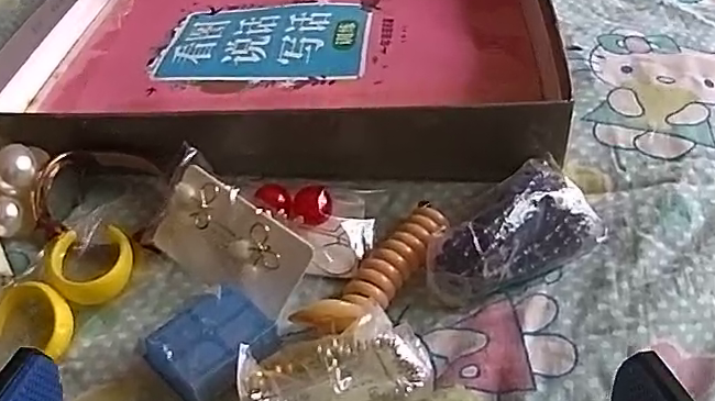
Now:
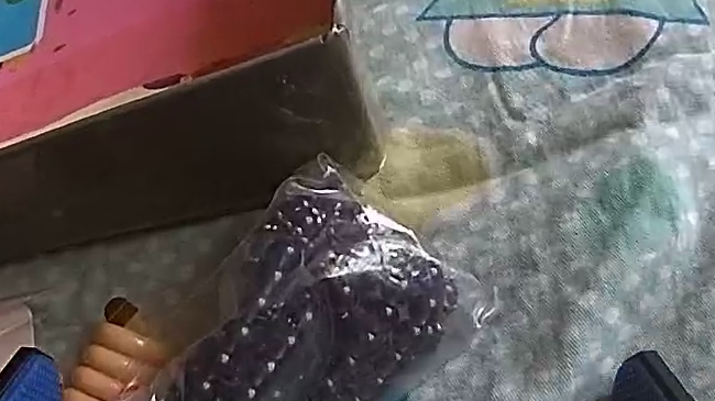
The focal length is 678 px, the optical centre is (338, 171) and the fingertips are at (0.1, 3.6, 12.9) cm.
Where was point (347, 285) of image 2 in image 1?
[554, 203]
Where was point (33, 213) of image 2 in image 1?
[364, 156]
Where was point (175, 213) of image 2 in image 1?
[451, 174]
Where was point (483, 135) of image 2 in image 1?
[606, 173]
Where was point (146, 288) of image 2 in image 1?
[437, 201]
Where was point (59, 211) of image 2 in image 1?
[380, 160]
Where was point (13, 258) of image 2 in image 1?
[343, 176]
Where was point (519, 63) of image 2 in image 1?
[627, 147]
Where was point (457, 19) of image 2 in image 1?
[600, 123]
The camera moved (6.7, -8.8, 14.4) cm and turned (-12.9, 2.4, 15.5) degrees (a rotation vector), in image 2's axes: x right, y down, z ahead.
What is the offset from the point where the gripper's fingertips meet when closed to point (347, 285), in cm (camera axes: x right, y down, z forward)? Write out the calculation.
Match in image 1: (554, 203)
Lens distortion: small
With the camera's turn undone = (554, 203) rotated by (12.9, -2.4, -15.5) degrees = (508, -5)
Parallax in y = -5 - 285 = -290 px
Pixels from centre = -5 - 171 = -176 px
Depth = (focal length · move down - pixels from centre · move ahead) / parallax = (678 · (-8.8) - (-176) · 14.4) / (-290) = (-5966.4 - (-2534.4)) / (-290) = -3432 / (-290) = 11.8 cm
Right of the camera = (x - centre x) · depth / focal length = (347 - 338) · 11.8 / 678 = 0.2 cm
Down from the camera = (y - centre y) · depth / focal length = (285 - 171) · 11.8 / 678 = 2.0 cm
From the fingertips = (right, down, depth) - fingertips = (0.2, 2.0, 11.8) - (0.1, 3.6, 12.9) = (0.1, -1.6, -1.1) cm
If I closed now, would that point be between the fingertips? no
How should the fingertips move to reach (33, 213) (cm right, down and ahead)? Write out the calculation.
Match in image 1: (364, 156)
Lens distortion: too large to triangulate
Depth by eye ≈ 13.8 cm
Right of the camera ≈ -6.7 cm
Down from the camera ≈ 0.9 cm
From the fingertips = (right, down, depth) - fingertips = (-6.7, 0.9, 13.8) - (0.1, 3.6, 12.9) = (-6.8, -2.7, 0.9) cm
If I closed now, would that point be between the fingertips? no
